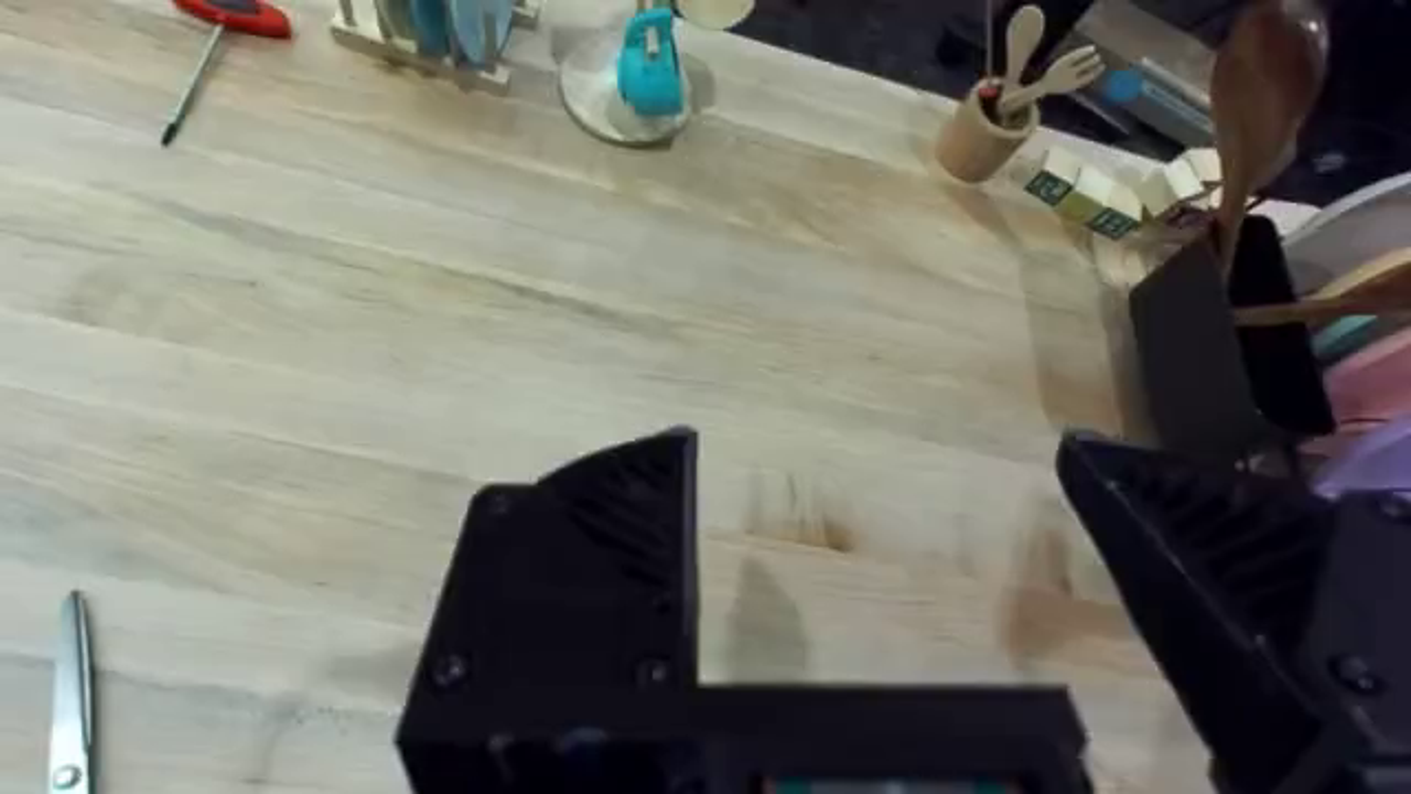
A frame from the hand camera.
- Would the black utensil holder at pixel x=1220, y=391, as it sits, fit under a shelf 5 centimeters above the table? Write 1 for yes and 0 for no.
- 0
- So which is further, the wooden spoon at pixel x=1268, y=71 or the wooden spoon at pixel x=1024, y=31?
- the wooden spoon at pixel x=1024, y=31
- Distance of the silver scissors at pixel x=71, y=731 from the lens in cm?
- 40.9 centimeters
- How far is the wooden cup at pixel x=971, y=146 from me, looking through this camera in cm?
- 63.5 centimeters
